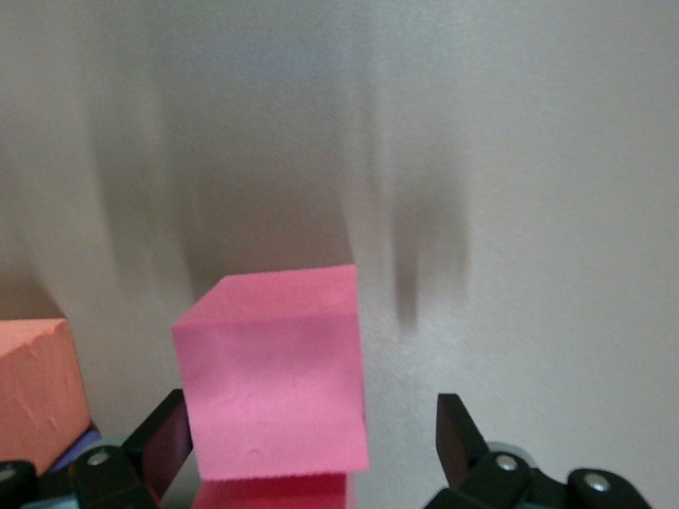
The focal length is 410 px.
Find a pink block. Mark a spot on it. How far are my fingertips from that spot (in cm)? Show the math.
Where the fingertips would meet: pixel (317, 414), depth ≈ 16.4 cm
Pink block: pixel (267, 347), depth ≈ 12.2 cm
Forward = object depth - fingertip depth = 12.2 - 16.4 = -4.2 cm
Right of the fingertips ≈ -1.2 cm
Down from the fingertips ≈ -3.6 cm
Straight-line distance = √(forward² + right² + down²) = √((-4.2)² + (-1.2)² + (-3.6)²) = 5.7 cm
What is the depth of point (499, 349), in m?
0.19
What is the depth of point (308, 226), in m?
0.18
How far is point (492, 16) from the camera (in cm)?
15.9
